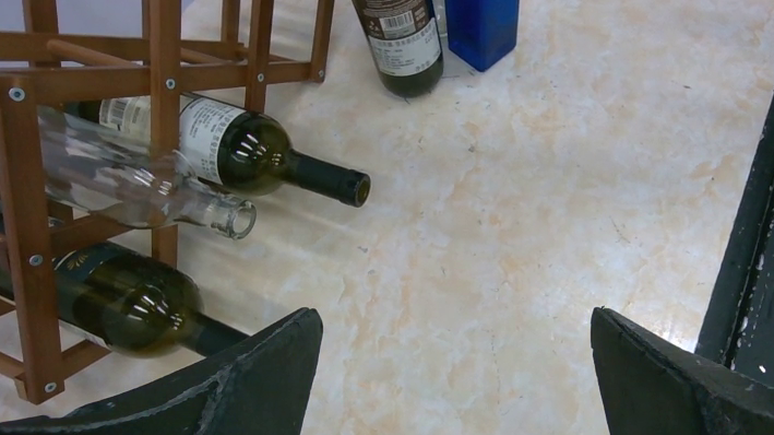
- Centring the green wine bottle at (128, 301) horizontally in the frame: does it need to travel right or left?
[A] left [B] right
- [B] right
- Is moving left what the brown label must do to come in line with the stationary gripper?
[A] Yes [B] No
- [B] No
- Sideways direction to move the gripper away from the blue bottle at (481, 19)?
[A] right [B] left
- [B] left
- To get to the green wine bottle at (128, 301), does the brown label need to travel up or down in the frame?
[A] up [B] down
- [B] down
